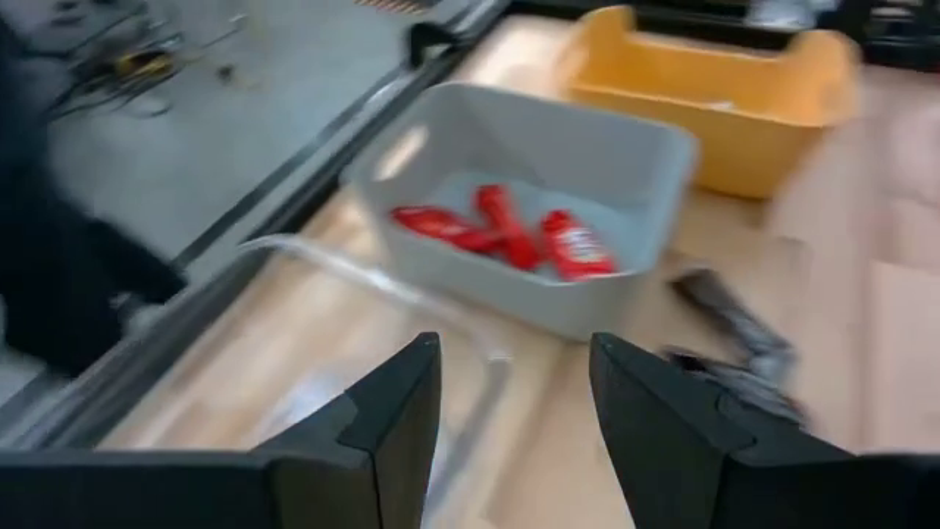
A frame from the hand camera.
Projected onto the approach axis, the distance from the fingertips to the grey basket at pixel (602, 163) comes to 0.258 m.
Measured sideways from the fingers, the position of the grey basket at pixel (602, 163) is 0.083 m right.
